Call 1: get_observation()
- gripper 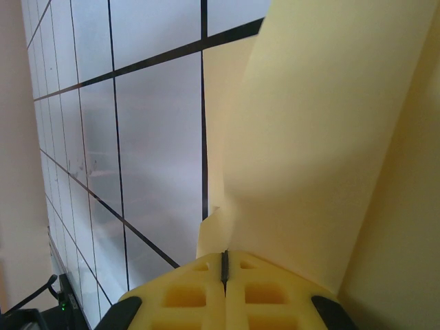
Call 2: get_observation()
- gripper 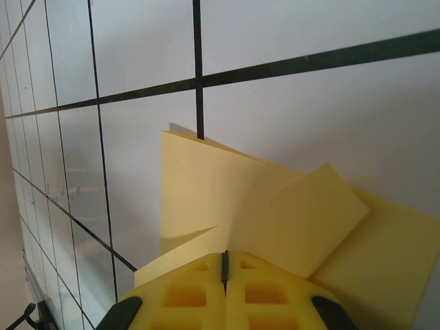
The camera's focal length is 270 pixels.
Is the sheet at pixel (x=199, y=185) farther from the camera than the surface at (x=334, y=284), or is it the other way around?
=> the sheet at pixel (x=199, y=185)
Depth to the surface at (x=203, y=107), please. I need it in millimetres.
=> 97 millimetres
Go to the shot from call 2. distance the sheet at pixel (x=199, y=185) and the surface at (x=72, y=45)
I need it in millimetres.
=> 161 millimetres
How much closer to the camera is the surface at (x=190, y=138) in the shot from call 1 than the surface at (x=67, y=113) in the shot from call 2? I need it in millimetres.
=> 108 millimetres
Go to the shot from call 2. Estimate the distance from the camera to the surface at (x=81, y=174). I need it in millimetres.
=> 214 millimetres
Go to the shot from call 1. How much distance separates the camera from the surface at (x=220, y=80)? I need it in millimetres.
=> 93 millimetres
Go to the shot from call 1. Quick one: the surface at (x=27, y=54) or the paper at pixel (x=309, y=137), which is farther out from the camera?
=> the surface at (x=27, y=54)
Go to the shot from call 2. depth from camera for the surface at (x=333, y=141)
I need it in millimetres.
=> 65 millimetres
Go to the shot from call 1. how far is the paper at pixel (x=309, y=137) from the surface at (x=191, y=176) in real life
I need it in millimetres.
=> 61 millimetres
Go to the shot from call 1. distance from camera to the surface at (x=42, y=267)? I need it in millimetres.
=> 667 millimetres
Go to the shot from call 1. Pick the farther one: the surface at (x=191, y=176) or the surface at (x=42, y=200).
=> the surface at (x=42, y=200)
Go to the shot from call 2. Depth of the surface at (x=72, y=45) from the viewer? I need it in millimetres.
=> 190 millimetres
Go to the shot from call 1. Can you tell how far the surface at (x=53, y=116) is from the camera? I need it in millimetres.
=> 381 millimetres
